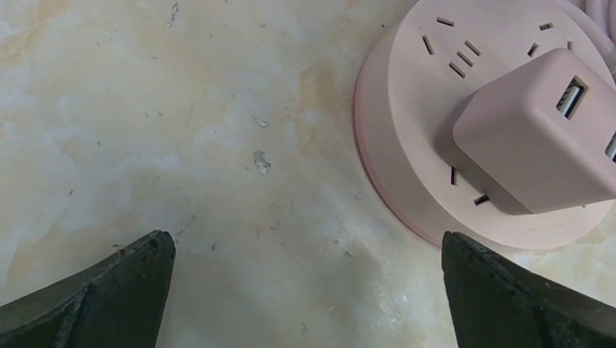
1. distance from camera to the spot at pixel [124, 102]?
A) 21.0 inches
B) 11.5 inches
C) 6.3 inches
C
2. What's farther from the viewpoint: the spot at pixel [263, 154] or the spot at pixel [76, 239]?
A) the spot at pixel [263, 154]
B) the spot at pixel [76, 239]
A
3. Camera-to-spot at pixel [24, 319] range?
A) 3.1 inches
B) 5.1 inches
A
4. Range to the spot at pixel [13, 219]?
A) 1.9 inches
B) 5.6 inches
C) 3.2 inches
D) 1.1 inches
B
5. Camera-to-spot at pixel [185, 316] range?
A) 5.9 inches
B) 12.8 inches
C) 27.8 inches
A
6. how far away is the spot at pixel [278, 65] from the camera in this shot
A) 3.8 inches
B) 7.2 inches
B
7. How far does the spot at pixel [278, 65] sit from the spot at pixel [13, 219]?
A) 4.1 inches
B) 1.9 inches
A
